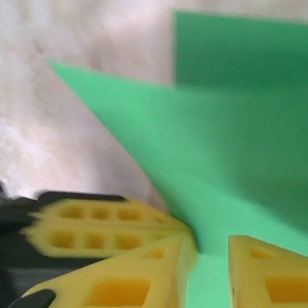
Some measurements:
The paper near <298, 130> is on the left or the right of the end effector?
right
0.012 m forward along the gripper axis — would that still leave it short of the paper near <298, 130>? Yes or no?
yes
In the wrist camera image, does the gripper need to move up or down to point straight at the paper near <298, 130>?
up
